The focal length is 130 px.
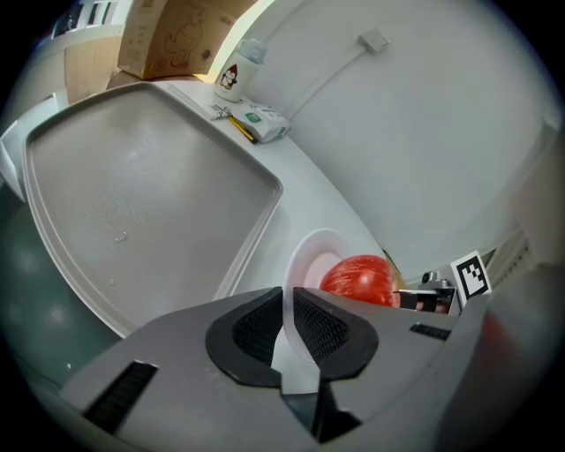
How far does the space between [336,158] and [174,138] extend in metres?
0.58

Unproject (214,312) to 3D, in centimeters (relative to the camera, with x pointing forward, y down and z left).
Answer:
(6.2, 4.9, 3.8)

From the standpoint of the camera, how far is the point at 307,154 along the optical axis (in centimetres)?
55.5

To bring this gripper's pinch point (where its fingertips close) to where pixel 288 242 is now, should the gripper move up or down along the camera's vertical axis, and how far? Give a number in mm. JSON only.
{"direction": "up", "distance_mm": 24}

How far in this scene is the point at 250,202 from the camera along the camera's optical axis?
194 mm

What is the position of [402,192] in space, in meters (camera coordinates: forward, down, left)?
(0.541, -0.165, -0.604)

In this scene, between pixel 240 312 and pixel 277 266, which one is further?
pixel 277 266

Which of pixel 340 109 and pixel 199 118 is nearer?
pixel 199 118

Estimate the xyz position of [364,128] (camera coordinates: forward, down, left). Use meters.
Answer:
(0.413, -0.384, -0.318)

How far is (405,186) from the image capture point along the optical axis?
513 mm

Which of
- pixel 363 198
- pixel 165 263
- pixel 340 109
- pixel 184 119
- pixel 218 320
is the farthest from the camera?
pixel 363 198

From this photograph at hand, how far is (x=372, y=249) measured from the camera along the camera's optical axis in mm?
550

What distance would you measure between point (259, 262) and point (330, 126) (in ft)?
1.86

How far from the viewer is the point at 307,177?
1.270ft

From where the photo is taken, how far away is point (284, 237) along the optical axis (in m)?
0.22

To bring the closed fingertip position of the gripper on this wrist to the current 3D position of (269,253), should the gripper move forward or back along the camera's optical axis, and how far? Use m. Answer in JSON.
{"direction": "forward", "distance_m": 0.080}

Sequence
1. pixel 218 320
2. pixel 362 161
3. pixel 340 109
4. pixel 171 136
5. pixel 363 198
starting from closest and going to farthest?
1. pixel 218 320
2. pixel 171 136
3. pixel 340 109
4. pixel 362 161
5. pixel 363 198

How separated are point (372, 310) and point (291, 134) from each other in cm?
62.7

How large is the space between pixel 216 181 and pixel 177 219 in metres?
0.08

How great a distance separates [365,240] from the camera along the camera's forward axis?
0.52 m

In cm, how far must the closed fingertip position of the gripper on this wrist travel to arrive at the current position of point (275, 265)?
8.2

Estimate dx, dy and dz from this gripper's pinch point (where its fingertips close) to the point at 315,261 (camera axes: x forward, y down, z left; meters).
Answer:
(0.029, -0.014, -0.026)

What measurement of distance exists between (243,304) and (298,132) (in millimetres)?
616

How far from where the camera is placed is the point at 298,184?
0.33 m

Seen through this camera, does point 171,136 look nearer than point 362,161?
Yes

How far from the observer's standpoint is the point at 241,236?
0.17 m

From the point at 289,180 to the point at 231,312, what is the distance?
0.29m
